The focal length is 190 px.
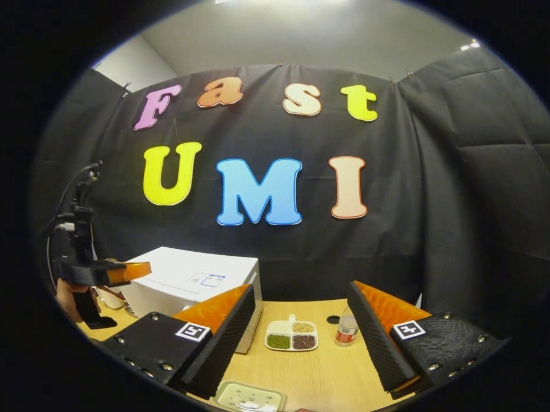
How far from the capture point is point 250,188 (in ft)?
2.27

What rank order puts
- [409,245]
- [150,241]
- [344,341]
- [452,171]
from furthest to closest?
[150,241] > [409,245] > [452,171] > [344,341]

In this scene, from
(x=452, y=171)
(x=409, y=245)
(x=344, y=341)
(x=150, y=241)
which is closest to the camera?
(x=344, y=341)

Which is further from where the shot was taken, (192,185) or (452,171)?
(192,185)

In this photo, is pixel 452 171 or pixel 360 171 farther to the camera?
pixel 360 171

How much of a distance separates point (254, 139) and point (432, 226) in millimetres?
781

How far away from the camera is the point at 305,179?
2.233 ft

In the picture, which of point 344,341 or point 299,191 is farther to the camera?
point 299,191

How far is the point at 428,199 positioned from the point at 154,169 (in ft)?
3.74

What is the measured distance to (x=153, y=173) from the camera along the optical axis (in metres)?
0.69

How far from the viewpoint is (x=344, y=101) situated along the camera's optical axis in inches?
25.85

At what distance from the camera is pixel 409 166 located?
579mm

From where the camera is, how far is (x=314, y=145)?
0.67 meters

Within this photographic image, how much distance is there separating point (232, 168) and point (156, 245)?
53.6 centimetres

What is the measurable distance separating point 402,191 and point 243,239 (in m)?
0.67

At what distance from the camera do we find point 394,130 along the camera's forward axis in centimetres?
62.1

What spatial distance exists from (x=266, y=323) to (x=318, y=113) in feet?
3.00

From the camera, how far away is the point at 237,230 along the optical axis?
2.296 ft

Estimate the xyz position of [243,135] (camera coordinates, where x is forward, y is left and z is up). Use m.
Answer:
(0.683, 0.135, 0.318)

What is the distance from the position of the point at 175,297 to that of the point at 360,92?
3.567ft

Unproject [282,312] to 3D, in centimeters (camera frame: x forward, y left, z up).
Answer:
(53.3, -1.4, -41.6)

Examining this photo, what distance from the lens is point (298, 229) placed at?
27.01 inches

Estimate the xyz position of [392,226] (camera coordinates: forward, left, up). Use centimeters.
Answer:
(60.8, -45.9, -9.3)
